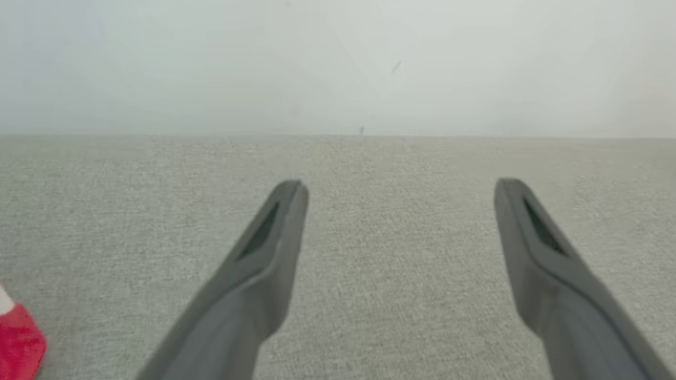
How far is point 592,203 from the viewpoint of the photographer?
1.109 feet

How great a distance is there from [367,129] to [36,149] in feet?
1.262

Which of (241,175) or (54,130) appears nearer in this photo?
(241,175)

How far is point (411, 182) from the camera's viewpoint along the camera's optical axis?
0.326 metres

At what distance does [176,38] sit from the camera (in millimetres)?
493

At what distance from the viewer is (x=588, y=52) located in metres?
0.636

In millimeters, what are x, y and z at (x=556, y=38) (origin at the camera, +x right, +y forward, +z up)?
(306, 611, 212)

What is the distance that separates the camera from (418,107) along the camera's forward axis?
61.6cm

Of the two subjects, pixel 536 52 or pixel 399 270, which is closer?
pixel 399 270

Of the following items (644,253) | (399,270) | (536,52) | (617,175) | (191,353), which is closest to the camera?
(191,353)

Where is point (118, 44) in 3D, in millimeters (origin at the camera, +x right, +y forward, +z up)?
(-219, 483, 147)

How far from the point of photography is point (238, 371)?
7.3 centimetres

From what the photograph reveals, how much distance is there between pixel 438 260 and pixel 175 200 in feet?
0.498

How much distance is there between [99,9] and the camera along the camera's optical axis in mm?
461

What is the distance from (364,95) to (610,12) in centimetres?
38.0

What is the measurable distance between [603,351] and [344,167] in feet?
0.898

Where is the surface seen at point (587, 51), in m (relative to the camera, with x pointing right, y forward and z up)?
(0.367, 0.636, 0.204)

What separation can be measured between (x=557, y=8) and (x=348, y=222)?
1.639 ft

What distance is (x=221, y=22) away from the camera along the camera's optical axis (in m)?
0.496

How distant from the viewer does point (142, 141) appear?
13.06 inches

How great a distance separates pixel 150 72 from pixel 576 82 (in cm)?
58.0

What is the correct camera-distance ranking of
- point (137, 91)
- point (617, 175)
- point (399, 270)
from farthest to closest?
point (137, 91) → point (617, 175) → point (399, 270)

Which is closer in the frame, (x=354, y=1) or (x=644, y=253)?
(x=644, y=253)
